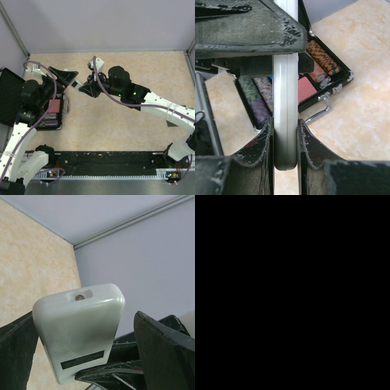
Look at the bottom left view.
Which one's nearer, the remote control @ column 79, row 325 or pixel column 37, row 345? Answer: The remote control @ column 79, row 325
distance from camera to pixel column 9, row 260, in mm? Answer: 524 mm
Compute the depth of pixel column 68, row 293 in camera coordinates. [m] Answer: 0.101 m
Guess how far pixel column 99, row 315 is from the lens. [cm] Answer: 10.7 cm
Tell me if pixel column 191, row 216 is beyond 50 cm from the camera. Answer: Yes
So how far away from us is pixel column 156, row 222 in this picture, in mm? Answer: 891 mm
